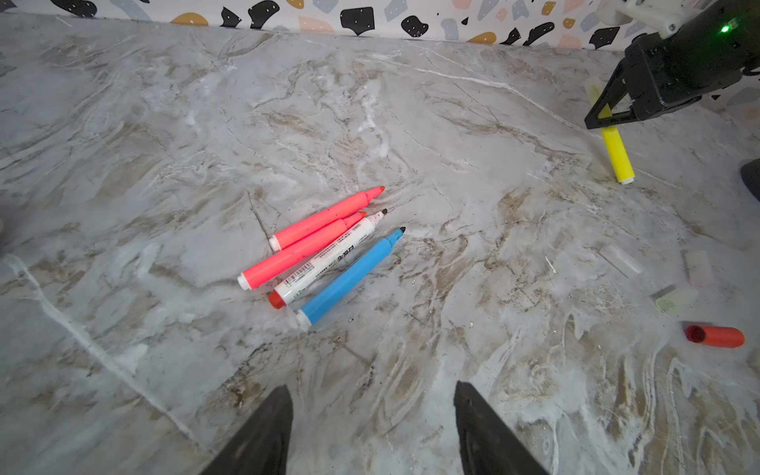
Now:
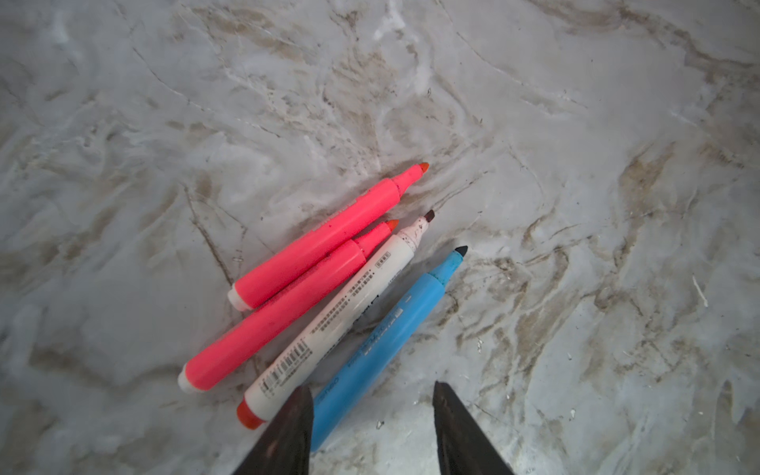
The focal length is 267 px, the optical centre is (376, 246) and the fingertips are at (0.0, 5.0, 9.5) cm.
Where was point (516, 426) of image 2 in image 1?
[436, 328]
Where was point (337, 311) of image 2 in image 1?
[329, 249]
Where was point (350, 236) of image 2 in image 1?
[340, 217]
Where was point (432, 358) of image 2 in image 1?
[384, 287]
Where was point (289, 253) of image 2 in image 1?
[304, 222]
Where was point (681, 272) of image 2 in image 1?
[538, 253]
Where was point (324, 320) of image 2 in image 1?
[321, 253]
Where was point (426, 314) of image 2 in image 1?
[380, 260]
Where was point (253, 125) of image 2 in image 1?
[288, 166]
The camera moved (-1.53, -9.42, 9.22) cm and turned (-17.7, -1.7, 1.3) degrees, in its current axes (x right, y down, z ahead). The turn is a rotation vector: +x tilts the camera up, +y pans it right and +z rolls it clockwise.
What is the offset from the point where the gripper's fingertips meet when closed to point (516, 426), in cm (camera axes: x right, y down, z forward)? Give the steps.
Same point in image 1: (436, 328)
Lens distortion: small
Corrected for the turn = (436, 328) rotated by (17.7, 1.7, -1.3) degrees = (442, 242)
Parallax in y = 242 - 426 = -184 px
Pixels from centre = 242 - 246 = -4 px
Depth = (focal length * move down - pixels from centre * move ahead) / parallax = (267 * (-9.42) - (-4) * 9.22) / (-184) = (-2515.14 - (-36.88)) / (-184) = -2478.26 / (-184) = 13.5 cm
Right of the camera ≈ 7.1 cm
Down from the camera ≈ 8.5 cm
From the fingertips = (right, down, depth) - fingertips = (7.1, 8.5, 13.5) - (0.0, 5.0, 9.5) = (7.1, 3.5, 4.0) cm
Is that point where the fingertips would close? no
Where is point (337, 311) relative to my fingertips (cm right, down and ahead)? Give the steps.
Same point in image 1: (329, 249)
Lens distortion: small
Corrected for the turn = (329, 249) rotated by (17.7, 1.7, -1.3) degrees = (334, 165)
Parallax in y = 165 - 311 = -146 px
Pixels from centre = 165 - 246 = -81 px
Depth = (focal length * move down - pixels from centre * move ahead) / parallax = (267 * (-9.42) - (-81) * 9.22) / (-146) = (-2515.14 - (-746.82)) / (-146) = -1768.32 / (-146) = 12.1 cm
Right of the camera ≈ -1.7 cm
Down from the camera ≈ 2.7 cm
From the fingertips = (right, down, depth) - fingertips = (-1.7, 2.7, 12.1) - (0.0, 5.0, 9.5) = (-1.7, -2.3, 2.6) cm
Is that point where the fingertips would close? no
